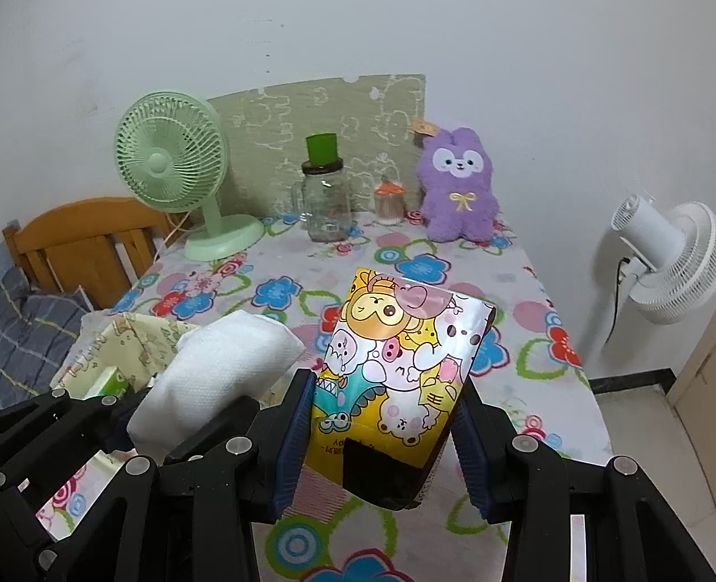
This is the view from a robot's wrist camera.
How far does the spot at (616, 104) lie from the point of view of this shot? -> 50.5 cm.
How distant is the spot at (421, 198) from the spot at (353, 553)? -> 64.1 cm.
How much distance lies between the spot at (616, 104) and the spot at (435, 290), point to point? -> 76.6 cm.
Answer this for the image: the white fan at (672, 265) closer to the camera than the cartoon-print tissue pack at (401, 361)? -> No.
